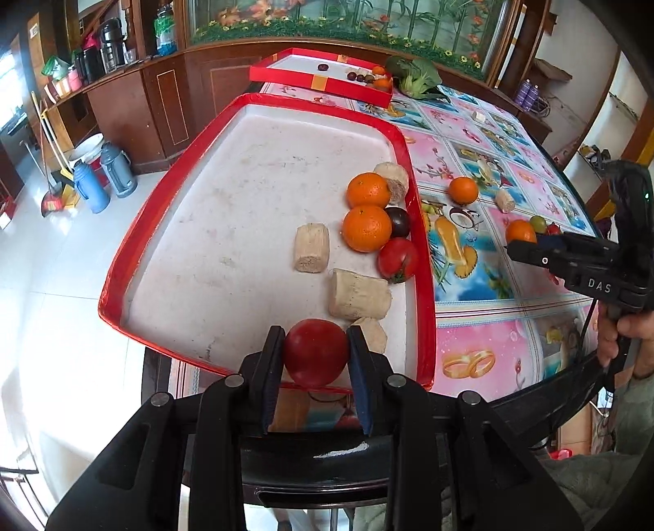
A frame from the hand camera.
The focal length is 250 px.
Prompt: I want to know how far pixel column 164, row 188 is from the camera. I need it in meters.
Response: Roughly 0.163 m

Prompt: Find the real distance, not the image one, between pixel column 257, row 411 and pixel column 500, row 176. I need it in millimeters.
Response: Roughly 443 mm

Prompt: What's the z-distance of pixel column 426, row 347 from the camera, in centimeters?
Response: Roughly 14.1 cm

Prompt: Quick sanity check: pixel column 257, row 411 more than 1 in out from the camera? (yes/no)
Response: Yes

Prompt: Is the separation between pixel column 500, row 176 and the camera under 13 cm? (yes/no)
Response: No

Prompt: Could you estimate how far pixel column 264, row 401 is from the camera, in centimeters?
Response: Roughly 7.1 cm

